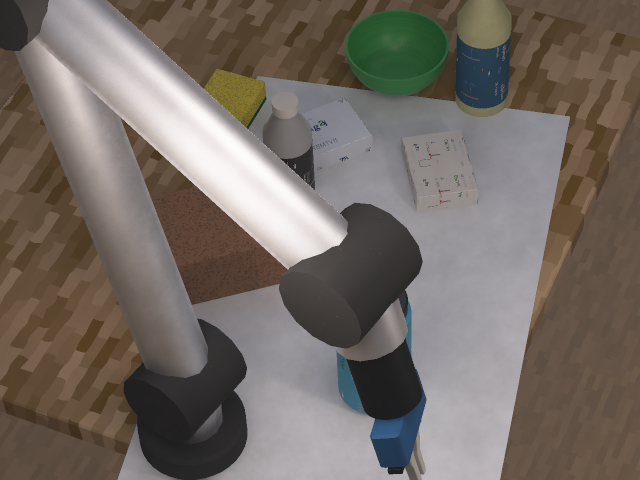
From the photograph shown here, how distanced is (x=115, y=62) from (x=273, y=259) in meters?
0.562

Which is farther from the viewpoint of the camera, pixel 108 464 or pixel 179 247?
pixel 108 464

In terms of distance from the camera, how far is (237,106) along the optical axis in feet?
7.693

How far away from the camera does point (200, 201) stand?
7.181 ft

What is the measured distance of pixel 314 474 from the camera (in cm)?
202.7

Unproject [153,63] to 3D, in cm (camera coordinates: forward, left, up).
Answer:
(165.2, 14.2, 15.0)

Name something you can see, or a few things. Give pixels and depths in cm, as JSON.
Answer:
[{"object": "bowl", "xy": [397, 51], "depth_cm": 242.9}]

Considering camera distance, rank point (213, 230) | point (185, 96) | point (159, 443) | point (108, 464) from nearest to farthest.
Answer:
point (185, 96)
point (159, 443)
point (213, 230)
point (108, 464)

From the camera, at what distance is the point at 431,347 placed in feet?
6.991

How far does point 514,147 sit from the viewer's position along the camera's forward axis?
91.54 inches

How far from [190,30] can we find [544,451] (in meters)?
0.974

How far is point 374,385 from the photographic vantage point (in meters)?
1.729

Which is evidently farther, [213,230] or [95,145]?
[213,230]

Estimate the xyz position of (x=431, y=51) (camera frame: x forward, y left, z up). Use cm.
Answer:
(240.9, -13.9, 23.4)

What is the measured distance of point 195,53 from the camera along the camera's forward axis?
245.6 cm

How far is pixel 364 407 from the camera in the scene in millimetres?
1761

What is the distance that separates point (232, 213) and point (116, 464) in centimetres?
146.2

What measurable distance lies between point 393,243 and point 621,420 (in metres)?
1.498
